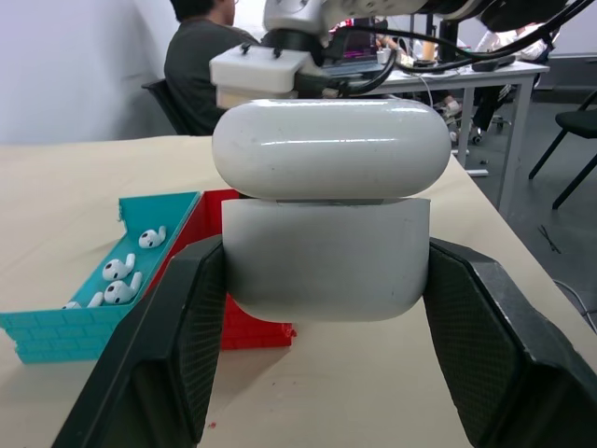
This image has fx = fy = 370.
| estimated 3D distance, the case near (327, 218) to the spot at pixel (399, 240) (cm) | 1.7 |
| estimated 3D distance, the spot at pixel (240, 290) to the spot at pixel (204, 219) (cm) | 22.7 |
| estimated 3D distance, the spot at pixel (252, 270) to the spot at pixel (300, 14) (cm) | 22.5 |
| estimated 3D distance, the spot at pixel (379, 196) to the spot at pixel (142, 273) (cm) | 23.8 |
